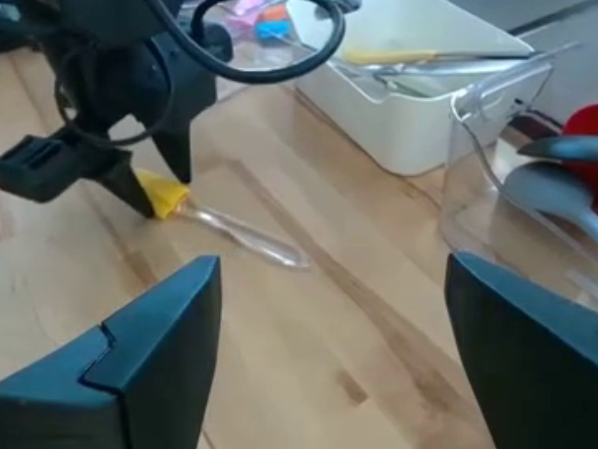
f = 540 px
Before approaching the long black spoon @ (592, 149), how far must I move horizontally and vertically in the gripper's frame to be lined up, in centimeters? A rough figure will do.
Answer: 18 centimeters right, 4 centimeters down
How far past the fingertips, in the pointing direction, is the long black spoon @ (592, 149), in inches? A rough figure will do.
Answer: 9 inches
